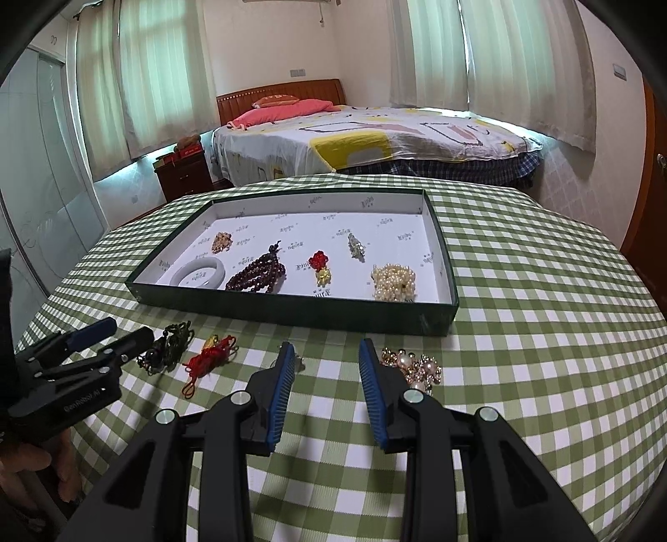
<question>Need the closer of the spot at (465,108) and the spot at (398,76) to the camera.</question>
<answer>the spot at (465,108)</answer>
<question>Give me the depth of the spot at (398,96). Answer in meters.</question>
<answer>1.64m</answer>
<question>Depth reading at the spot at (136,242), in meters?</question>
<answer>0.40m</answer>
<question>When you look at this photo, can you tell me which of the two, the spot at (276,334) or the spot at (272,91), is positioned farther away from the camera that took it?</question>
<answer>the spot at (272,91)</answer>
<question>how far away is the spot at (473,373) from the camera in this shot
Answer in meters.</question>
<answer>0.15m</answer>
